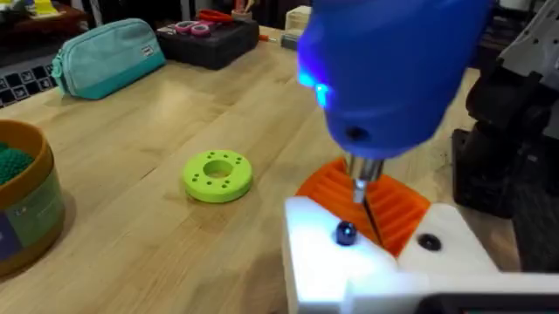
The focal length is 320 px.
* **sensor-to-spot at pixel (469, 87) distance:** 76.5 cm
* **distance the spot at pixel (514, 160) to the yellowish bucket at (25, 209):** 56.4 cm
